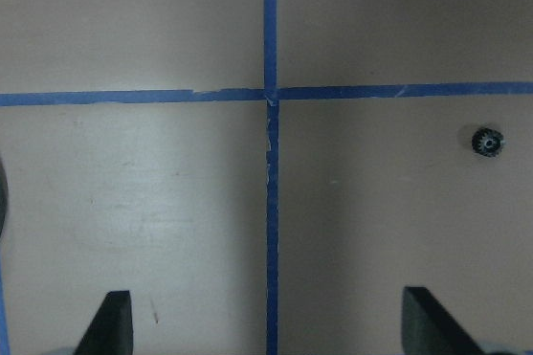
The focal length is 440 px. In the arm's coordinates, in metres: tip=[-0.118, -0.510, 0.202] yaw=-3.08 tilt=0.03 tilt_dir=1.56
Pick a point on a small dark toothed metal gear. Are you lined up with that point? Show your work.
Small dark toothed metal gear: at (487, 141)
Going straight down, the gripper lands at: (246, 171)
Offset right in the picture ~ 0.195 m
Offset up in the picture ~ 0.022 m
Picture right, in the arm's axes = (cos(yaw), sin(yaw)) = (cos(-3.08), sin(-3.08)) = (-0.998, -0.062)
Picture up, in the arm's axes = (-sin(yaw), cos(yaw)) = (0.062, -0.998)
Move = offset right * picture right + offset up * picture up = 0.195 * (-0.998, -0.062) + 0.022 * (0.062, -0.998) = (-0.193, -0.034) m
Target = tip + move = (-0.118, -0.510) + (-0.193, -0.034) = (-0.311, -0.544) m
Length of the move = sqrt((-0.193)**2 + (-0.034)**2) = 0.196 m
Lined up (within 0.02 m)? 0.196 >= 0.02, so no
